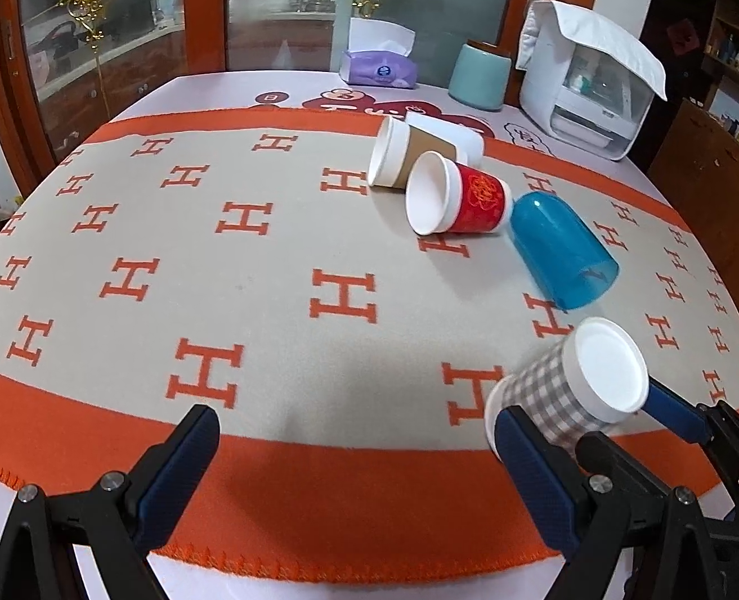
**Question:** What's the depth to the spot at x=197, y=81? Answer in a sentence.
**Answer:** By my estimate, the spot at x=197, y=81 is 555 millimetres from the camera.

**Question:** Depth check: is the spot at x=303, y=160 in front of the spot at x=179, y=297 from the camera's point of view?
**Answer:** no

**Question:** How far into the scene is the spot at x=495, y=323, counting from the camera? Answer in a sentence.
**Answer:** In camera coordinates, the spot at x=495, y=323 has a depth of 251 millimetres.

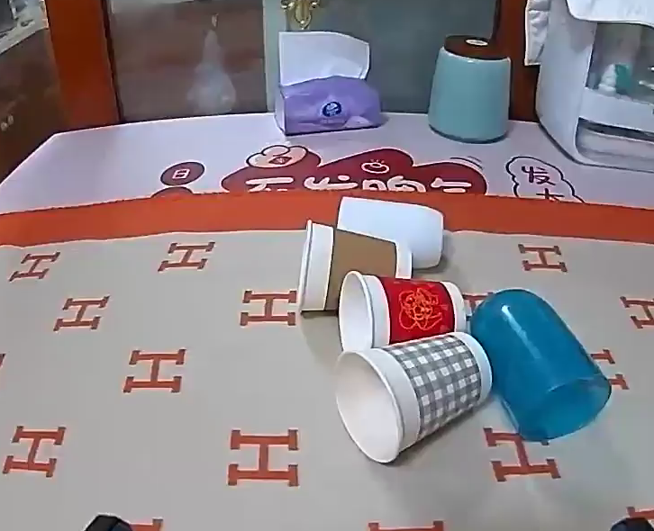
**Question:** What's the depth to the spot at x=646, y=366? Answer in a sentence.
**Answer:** By my estimate, the spot at x=646, y=366 is 402 millimetres from the camera.

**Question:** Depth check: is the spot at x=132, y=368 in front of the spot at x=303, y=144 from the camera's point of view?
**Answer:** yes

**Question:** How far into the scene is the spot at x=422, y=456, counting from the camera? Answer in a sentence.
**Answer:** In camera coordinates, the spot at x=422, y=456 has a depth of 344 millimetres.

